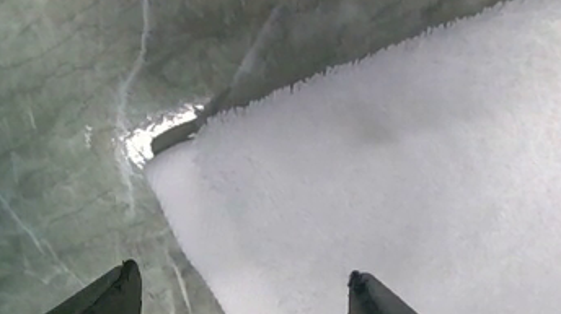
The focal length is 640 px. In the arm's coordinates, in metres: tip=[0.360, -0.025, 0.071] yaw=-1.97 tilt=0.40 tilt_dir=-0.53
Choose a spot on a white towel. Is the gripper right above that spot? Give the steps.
White towel: at (516, 155)
Going straight down, the gripper lands at: (241, 182)
Error right in the picture ≈ 0.085 m
Error up in the picture ≈ 0.008 m
Picture right, in the arm's axes = (cos(yaw), sin(yaw)) = (cos(-1.97), sin(-1.97)) = (-0.389, -0.921)
Picture up, in the arm's axes = (-sin(yaw), cos(yaw)) = (0.921, -0.389)
Move = error right * picture right + error up * picture up = 0.085 * (-0.389, -0.921) + 0.008 * (0.921, -0.389) = (-0.026, -0.081) m
New position = tip + move = (0.360, -0.025) + (-0.026, -0.081) = (0.334, -0.106) m
Distance to move = sqrt((-0.026)^2 + (-0.081)^2) = 0.085 m
Lined up (within 0.02 m)? 0.085 >= 0.02, so no
